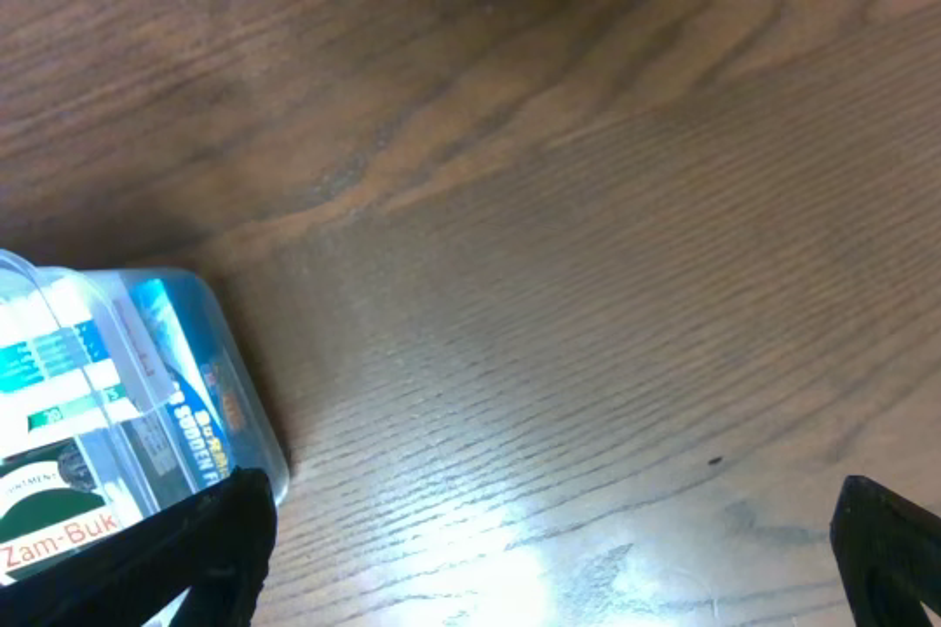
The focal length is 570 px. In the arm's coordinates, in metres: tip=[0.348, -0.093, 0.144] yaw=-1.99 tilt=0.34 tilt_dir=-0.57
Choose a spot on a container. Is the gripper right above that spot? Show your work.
Container: at (133, 420)
Where the gripper would land: (535, 356)
Gap right in the image ≈ -0.143 m
Gap up in the image ≈ -0.014 m
Image right, in the arm's axes = (cos(yaw), sin(yaw)) = (cos(-1.99), sin(-1.99)) = (-0.407, -0.913)
Image up, in the arm's axes = (-sin(yaw), cos(yaw)) = (0.913, -0.407)
Move = gap right * image right + gap up * image up = -0.143 * (-0.407, -0.913) + (-0.014) * (0.913, -0.407) = (0.045, 0.136) m
Goal = tip + move = (0.348, -0.093) + (0.045, 0.136) = (0.393, 0.043) m
Distance to move = sqrt(0.045^2 + 0.136^2) = 0.143 m
Lined up (within 0.02 m)? 0.143 >= 0.02, so no
